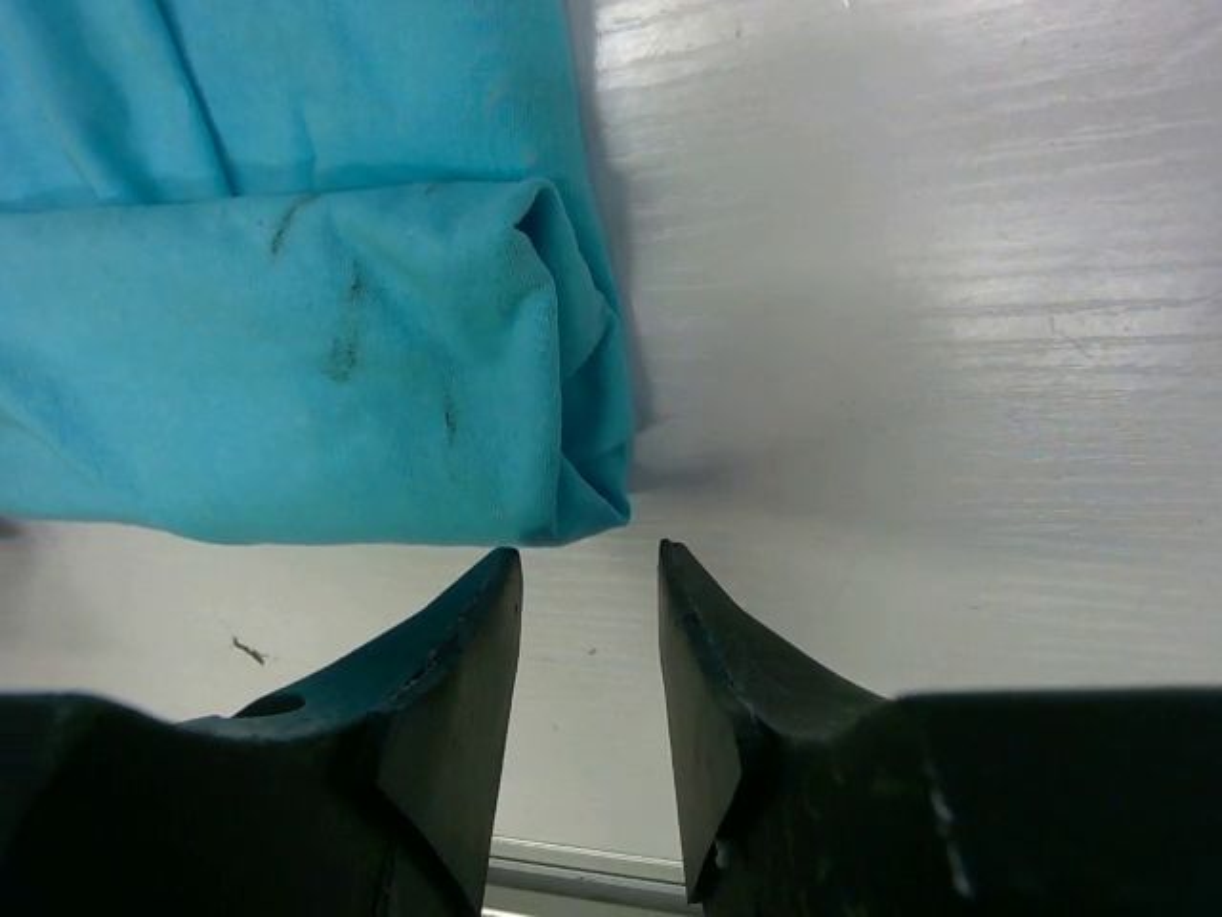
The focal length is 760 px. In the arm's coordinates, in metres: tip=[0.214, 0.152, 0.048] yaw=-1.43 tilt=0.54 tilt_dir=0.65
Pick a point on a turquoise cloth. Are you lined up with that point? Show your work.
Turquoise cloth: at (312, 306)
Going straight down, the gripper lands at: (607, 530)
Error right in the image ≈ -0.050 m
Error up in the image ≈ 0.049 m
Image right, in the arm's axes = (cos(yaw), sin(yaw)) = (cos(-1.43), sin(-1.43)) = (0.140, -0.990)
Image up, in the arm's axes = (-sin(yaw), cos(yaw)) = (0.990, 0.140)
Move = error right * image right + error up * image up = -0.050 * (0.140, -0.990) + 0.049 * (0.990, 0.140) = (0.042, 0.056) m
New position = tip + move = (0.214, 0.152) + (0.042, 0.056) = (0.256, 0.208) m
Distance to move = sqrt(0.042^2 + 0.056^2) = 0.070 m
Lined up (within 0.02 m)? 0.070 >= 0.02, so no
